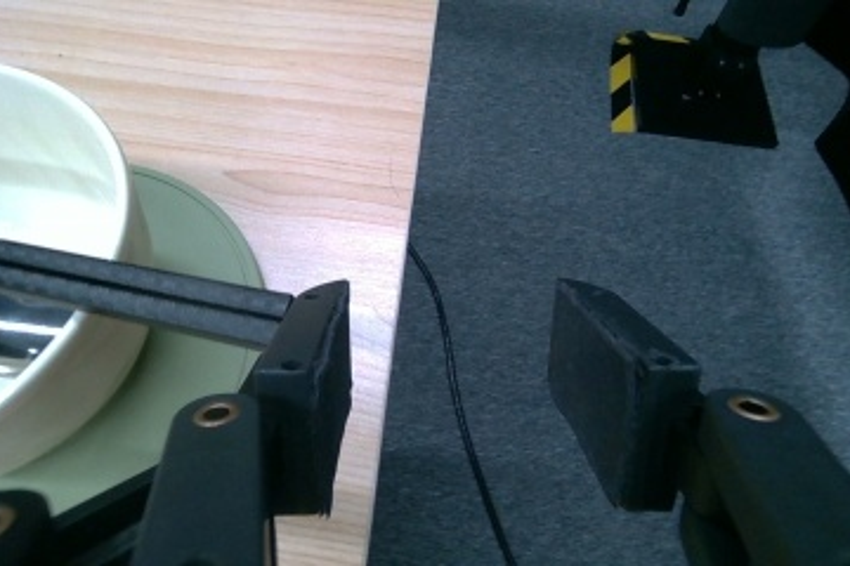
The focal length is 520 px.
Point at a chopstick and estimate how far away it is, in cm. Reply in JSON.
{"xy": [232, 312], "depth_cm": 9.3}
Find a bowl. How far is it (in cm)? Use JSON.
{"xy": [17, 163], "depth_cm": 16.6}
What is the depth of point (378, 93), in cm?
24.6
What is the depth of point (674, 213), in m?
1.046
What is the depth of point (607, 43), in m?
1.284
